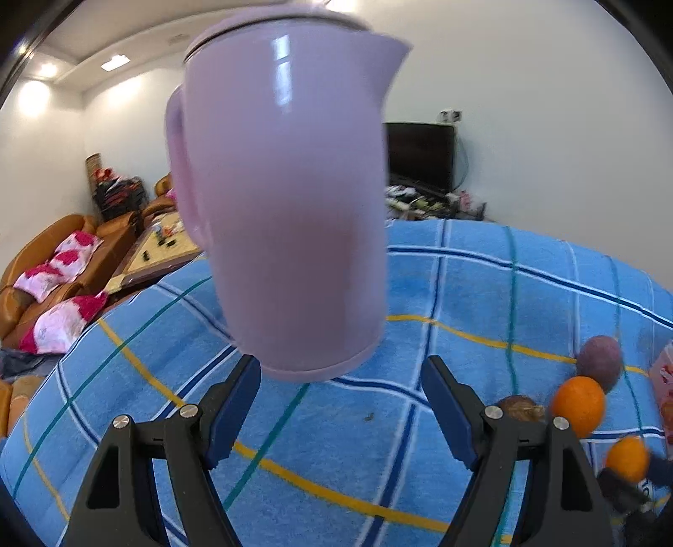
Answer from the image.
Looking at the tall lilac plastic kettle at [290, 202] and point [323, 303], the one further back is point [323, 303].
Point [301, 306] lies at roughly 15 centimeters from the camera.
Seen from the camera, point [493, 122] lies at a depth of 106 centimeters.
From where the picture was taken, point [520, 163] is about 103 centimeters away.
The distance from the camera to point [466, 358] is 18 centimeters.
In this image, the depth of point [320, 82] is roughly 9 centimeters.
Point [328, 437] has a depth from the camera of 14 centimeters.
